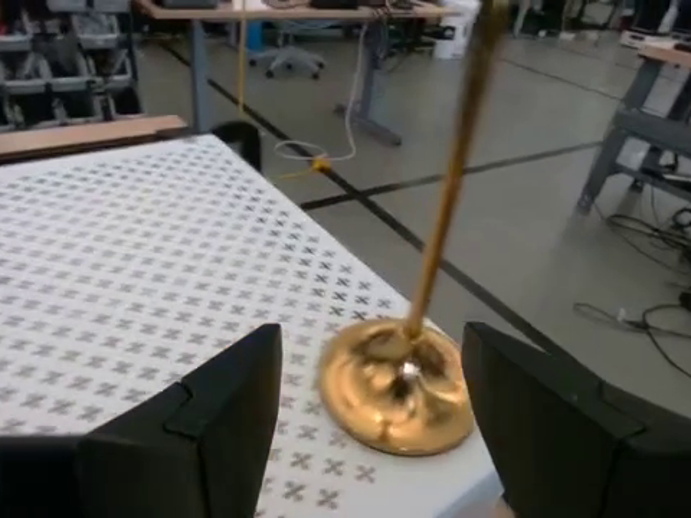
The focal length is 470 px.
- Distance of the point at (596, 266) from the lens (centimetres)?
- ~212.4 cm
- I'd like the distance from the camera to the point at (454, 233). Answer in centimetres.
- ~219.8 cm
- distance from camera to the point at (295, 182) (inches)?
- ~94.4 in
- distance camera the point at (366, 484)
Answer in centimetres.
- ~15.5 cm
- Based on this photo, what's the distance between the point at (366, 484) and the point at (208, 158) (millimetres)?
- ~260 mm
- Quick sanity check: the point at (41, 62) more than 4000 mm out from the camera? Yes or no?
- No
